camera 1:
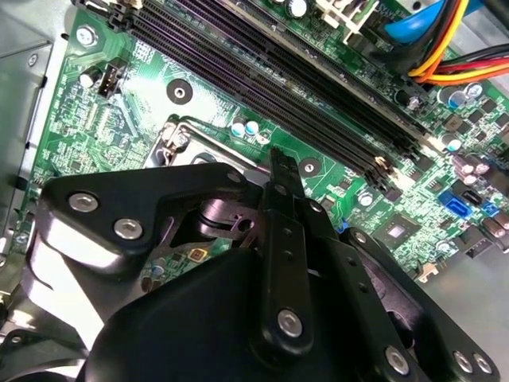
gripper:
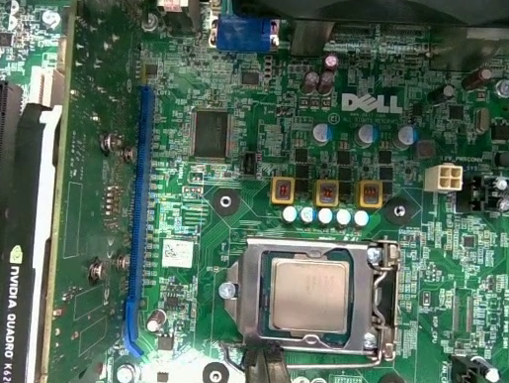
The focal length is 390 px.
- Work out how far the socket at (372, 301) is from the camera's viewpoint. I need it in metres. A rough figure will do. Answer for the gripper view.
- Approximately 0.16 m.
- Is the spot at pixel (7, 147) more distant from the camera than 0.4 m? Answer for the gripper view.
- No.
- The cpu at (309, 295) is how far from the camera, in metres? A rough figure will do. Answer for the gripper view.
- Approximately 0.16 m.
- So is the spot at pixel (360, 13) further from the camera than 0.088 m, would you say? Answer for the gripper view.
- Yes.
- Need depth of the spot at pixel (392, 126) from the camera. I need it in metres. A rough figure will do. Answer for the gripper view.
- Approximately 0.17 m.
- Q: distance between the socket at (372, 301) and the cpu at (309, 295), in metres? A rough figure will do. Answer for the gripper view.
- Approximately 0.03 m.
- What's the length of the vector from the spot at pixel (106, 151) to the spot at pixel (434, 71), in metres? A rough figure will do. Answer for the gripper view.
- Approximately 0.14 m.
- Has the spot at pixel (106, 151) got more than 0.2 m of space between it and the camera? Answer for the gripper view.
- No.
